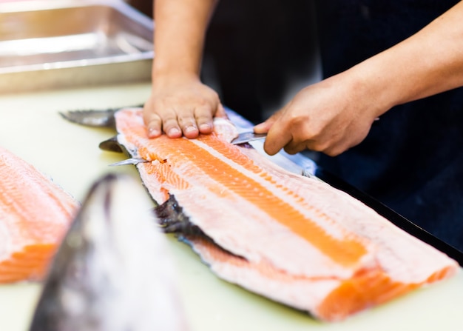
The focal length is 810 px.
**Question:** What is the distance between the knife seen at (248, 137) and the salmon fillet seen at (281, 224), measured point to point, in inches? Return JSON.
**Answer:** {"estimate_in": 10.7}

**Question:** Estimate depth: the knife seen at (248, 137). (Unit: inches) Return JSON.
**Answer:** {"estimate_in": 47.2}

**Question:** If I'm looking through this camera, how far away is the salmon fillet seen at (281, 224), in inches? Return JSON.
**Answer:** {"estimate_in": 37.6}

